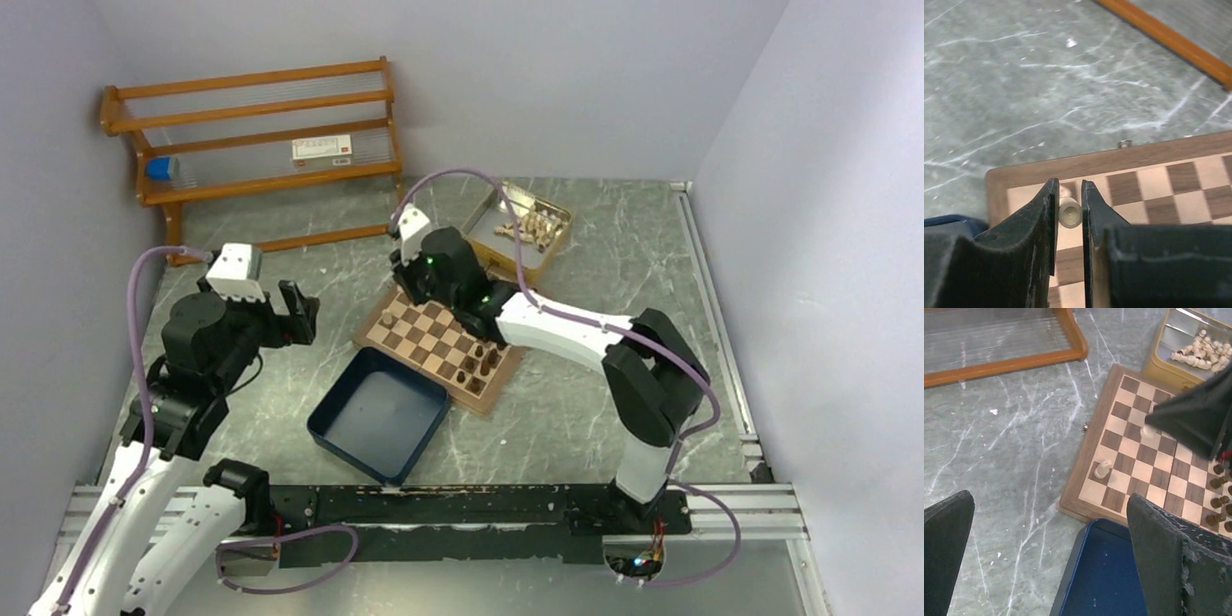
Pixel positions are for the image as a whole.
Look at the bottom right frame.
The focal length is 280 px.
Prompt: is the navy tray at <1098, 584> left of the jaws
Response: No

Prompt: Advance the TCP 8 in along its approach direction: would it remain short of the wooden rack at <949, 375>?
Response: Yes

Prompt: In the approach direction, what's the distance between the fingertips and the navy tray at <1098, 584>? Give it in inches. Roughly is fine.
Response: Around 1 in to go.

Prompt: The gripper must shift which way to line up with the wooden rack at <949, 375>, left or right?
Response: Left, I think.

